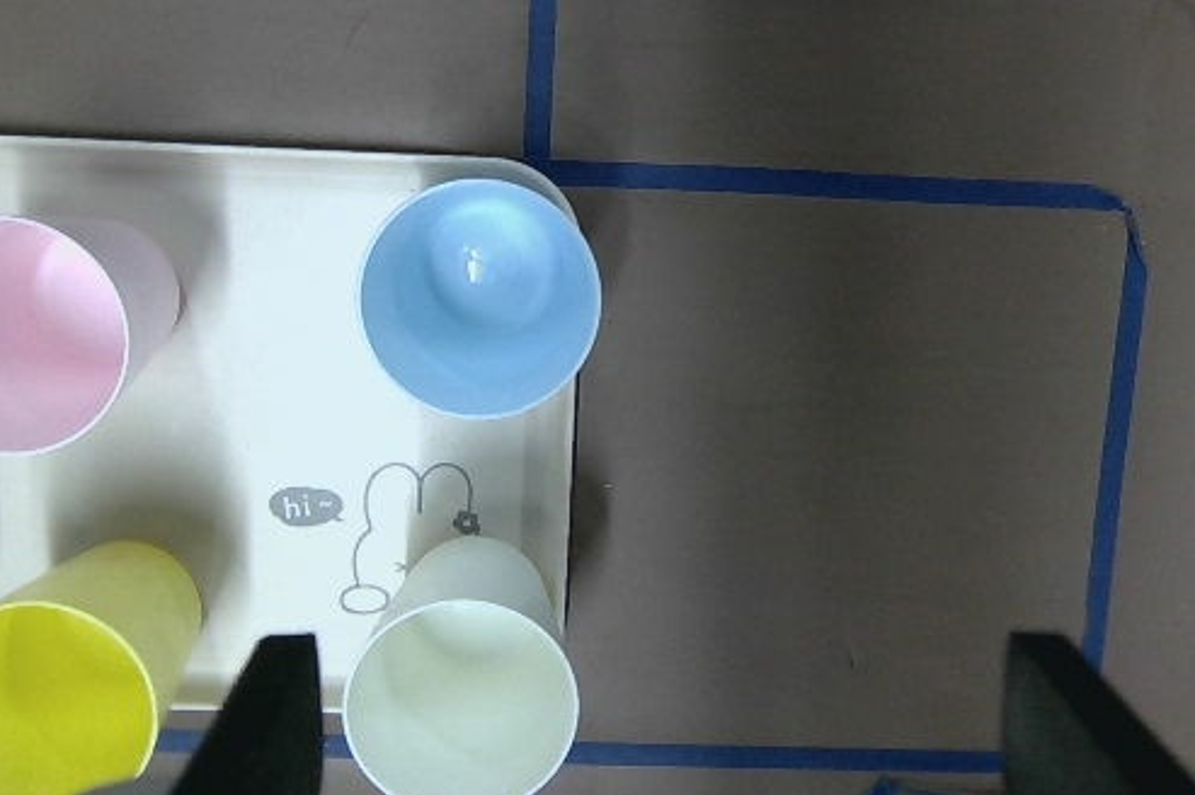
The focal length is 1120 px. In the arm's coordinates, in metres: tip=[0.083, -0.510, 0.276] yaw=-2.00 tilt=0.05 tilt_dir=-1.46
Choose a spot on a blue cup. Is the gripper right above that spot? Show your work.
Blue cup: pixel (478, 301)
Going straight down, the gripper lands at: (589, 336)
Error right in the picture ~ -0.043 m
Error up in the picture ~ 0.015 m
Picture right, in the arm's axes = (cos(yaw), sin(yaw)) = (cos(-2.00), sin(-2.00)) = (-0.416, -0.909)
Picture up, in the arm's axes = (-sin(yaw), cos(yaw)) = (0.909, -0.416)
Move = error right * picture right + error up * picture up = -0.043 * (-0.416, -0.909) + 0.015 * (0.909, -0.416) = (0.032, 0.033) m
Target = tip + move = (0.083, -0.510) + (0.032, 0.033) = (0.115, -0.477) m
Distance to move = sqrt(0.032**2 + 0.033**2) = 0.046 m
Lined up (within 0.02 m)? 0.046 >= 0.02, so no
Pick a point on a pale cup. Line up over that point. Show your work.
Pale cup: pixel (459, 708)
Going straight down, the gripper lands at: (589, 336)
Error right in the picture ~ -0.054 m
Error up in the picture ~ -0.138 m
Picture right, in the arm's axes = (cos(yaw), sin(yaw)) = (cos(-2.00), sin(-2.00)) = (-0.416, -0.909)
Picture up, in the arm's axes = (-sin(yaw), cos(yaw)) = (0.909, -0.416)
Move = error right * picture right + error up * picture up = -0.054 * (-0.416, -0.909) + (-0.138) * (0.909, -0.416) = (-0.103, 0.106) m
Target = tip + move = (0.083, -0.510) + (-0.103, 0.106) = (-0.020, -0.404) m
Distance to move = sqrt((-0.103)**2 + 0.106**2) = 0.148 m
Lined up before the move (within 0.02 m)? 0.148 >= 0.02, so no
